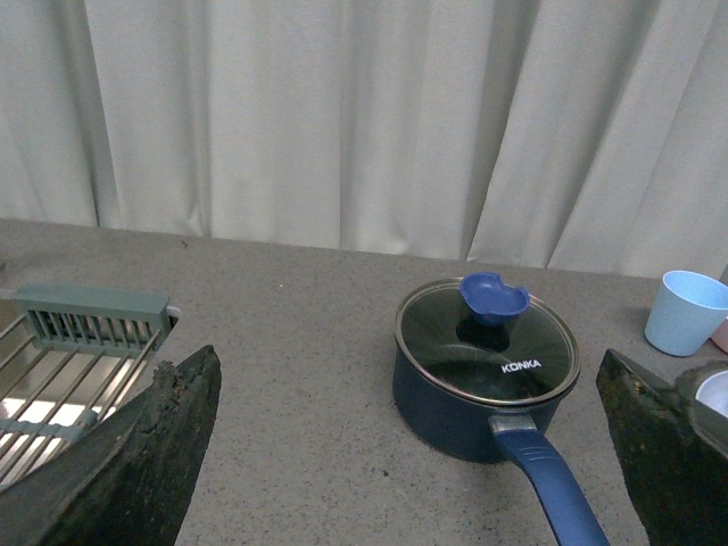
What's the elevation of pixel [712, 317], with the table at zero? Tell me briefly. It's 70 mm up.
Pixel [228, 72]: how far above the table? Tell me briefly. Its height is 251 mm.
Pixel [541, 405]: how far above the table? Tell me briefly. It's 82 mm up.
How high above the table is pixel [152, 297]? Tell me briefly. Its height is 0 mm.
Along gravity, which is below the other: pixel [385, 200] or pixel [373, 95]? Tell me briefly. It's pixel [385, 200].
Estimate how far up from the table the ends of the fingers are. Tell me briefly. The tips are 285 mm up.
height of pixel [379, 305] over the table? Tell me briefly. It's 0 mm up.
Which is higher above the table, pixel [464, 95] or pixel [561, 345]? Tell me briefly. Pixel [464, 95] is higher.
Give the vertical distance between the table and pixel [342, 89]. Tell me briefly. It's 240 mm up.
